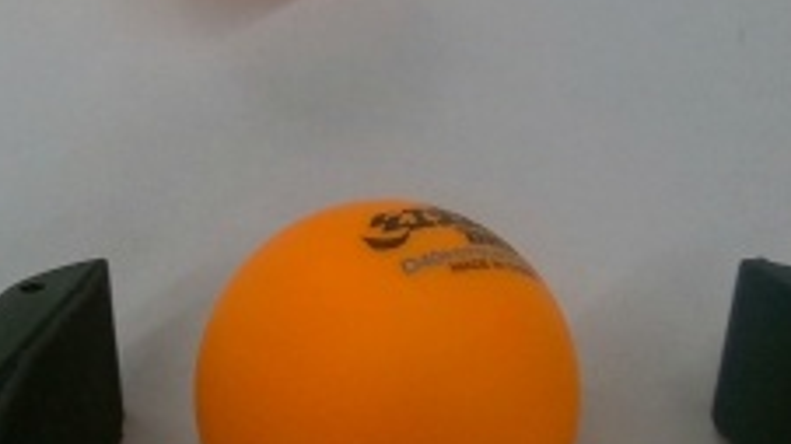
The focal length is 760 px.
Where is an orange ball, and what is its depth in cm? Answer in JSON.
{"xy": [386, 389], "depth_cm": 6.6}
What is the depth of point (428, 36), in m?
0.131
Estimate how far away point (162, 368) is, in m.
0.104
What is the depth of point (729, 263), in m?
0.111
